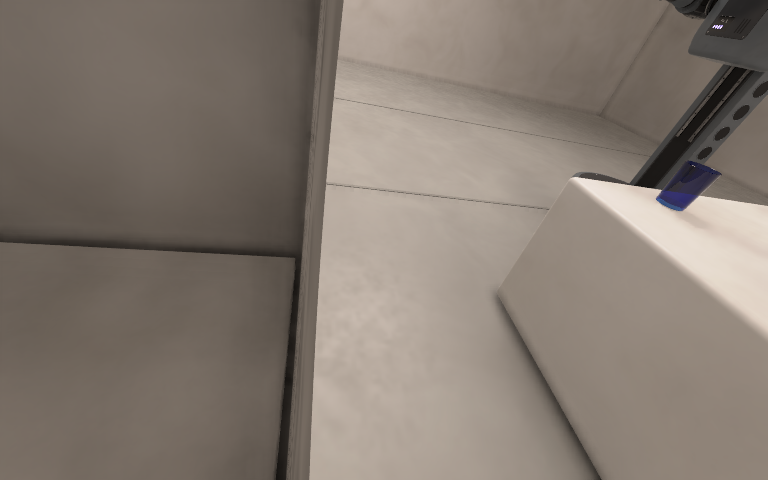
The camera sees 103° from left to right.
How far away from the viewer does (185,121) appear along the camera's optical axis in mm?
627

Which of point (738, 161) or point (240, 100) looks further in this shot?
point (738, 161)

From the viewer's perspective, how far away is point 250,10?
532mm

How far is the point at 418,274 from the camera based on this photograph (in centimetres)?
97.5

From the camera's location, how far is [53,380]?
1.687 ft

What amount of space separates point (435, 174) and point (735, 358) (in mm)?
1297

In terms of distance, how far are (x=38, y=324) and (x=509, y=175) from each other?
1948 mm

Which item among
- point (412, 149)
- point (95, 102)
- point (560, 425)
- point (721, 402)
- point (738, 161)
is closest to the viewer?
point (721, 402)

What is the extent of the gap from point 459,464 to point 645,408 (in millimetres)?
344

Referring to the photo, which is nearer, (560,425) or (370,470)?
(370,470)

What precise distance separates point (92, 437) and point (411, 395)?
54.2cm

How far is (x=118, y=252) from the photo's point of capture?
743 mm

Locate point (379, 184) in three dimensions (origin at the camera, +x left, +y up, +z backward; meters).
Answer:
(0.020, 0.250, -1.387)

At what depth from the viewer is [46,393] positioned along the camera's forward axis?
498mm

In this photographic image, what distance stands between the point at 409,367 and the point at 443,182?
1047mm

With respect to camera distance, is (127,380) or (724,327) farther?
(127,380)

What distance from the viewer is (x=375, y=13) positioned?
10.858ft

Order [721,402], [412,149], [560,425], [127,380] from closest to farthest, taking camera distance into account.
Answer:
[721,402] → [127,380] → [560,425] → [412,149]

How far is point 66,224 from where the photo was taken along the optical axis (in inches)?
28.69

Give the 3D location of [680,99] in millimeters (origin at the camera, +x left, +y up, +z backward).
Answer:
(-3369, 1597, -3502)

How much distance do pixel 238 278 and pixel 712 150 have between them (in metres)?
1.685

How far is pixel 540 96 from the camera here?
416.7 cm

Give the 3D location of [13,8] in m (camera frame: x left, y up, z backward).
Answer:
(0.585, 0.365, -0.486)
